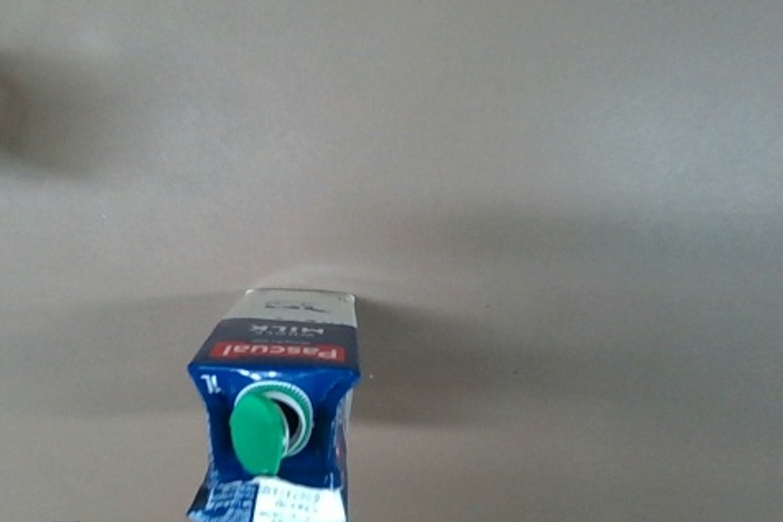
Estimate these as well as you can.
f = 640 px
the green cap real-world length (m): 0.032
